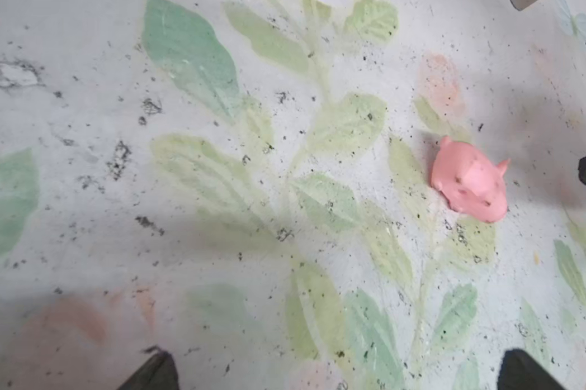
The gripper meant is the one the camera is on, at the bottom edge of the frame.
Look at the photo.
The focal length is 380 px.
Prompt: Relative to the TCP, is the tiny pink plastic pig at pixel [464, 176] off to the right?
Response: Yes

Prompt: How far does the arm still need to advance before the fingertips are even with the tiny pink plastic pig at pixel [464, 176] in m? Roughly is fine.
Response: 0.12 m

